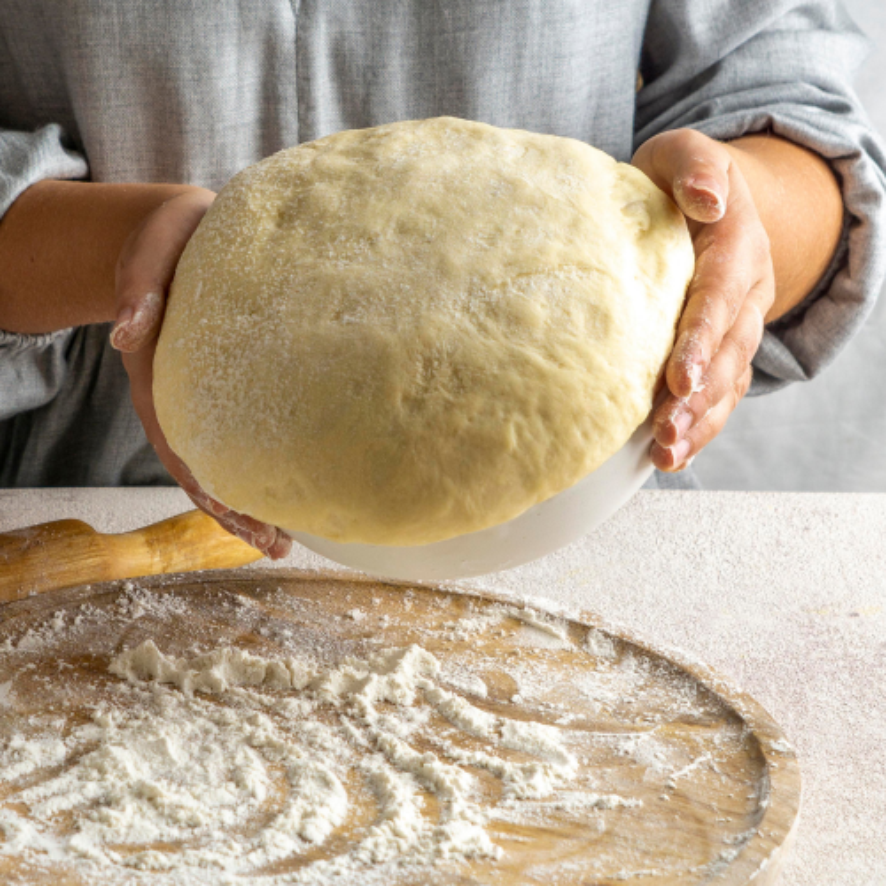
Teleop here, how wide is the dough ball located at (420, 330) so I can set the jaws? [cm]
25.8 centimeters
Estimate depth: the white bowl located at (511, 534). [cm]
70.4 centimeters
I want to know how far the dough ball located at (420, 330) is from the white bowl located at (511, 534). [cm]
10.9 centimeters
